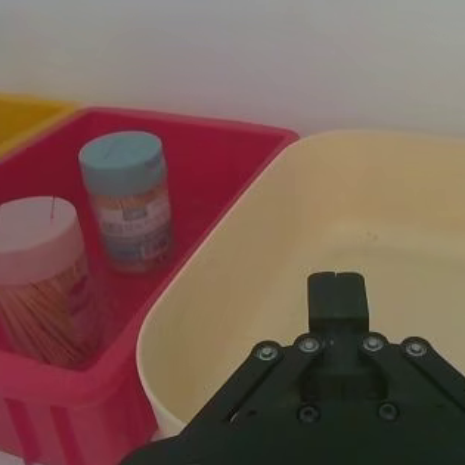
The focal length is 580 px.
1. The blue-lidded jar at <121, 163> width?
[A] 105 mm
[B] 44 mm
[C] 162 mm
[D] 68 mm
B
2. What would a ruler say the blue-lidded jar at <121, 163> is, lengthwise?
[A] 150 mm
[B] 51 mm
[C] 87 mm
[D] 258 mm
C
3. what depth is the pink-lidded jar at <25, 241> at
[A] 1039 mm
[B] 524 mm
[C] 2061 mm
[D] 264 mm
D
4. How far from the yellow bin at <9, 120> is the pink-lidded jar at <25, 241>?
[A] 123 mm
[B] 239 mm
B
